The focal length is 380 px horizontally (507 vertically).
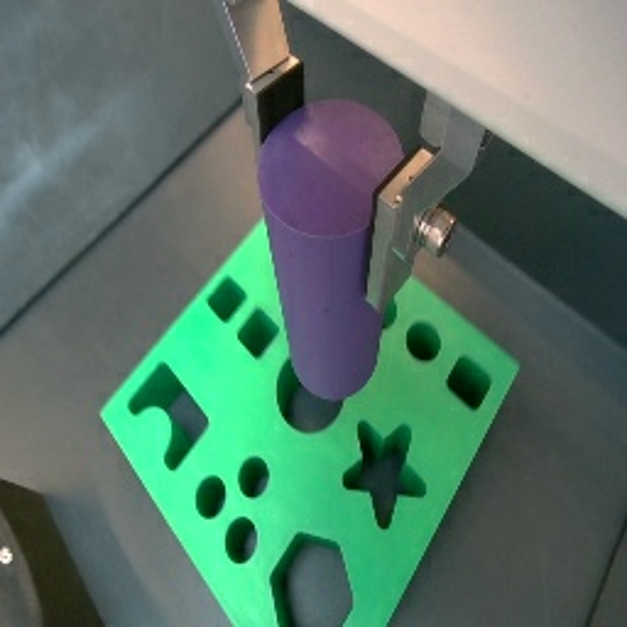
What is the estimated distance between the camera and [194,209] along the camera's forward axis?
0.443 m

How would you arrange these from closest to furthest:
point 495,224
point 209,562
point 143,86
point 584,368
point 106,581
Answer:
point 209,562 → point 106,581 → point 584,368 → point 495,224 → point 143,86

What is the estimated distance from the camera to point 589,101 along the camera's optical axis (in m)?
0.061

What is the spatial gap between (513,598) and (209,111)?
0.497 meters

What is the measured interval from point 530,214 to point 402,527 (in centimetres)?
23.3

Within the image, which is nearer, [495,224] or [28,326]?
[495,224]

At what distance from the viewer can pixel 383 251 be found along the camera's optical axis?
0.369 ft

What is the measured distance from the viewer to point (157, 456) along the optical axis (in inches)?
11.15

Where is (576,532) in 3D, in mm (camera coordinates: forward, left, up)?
(283, -202, -123)

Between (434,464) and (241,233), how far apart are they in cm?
26.9

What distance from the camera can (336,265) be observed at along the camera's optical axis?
12.0 centimetres

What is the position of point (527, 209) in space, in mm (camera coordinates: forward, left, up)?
(334, -195, 69)

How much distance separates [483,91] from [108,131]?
1.539 feet

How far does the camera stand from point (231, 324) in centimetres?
32.1

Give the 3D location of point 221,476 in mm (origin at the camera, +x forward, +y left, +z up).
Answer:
(274, 61, -88)

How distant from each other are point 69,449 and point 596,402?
461 millimetres

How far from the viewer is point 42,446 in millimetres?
348

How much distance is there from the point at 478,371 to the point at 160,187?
38.3 cm

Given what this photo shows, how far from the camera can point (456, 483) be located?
25.7cm

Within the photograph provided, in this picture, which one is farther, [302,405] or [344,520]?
[302,405]

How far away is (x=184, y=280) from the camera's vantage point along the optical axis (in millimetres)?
406

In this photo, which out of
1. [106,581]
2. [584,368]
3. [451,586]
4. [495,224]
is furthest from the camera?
[495,224]

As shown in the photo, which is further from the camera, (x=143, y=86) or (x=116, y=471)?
(x=143, y=86)
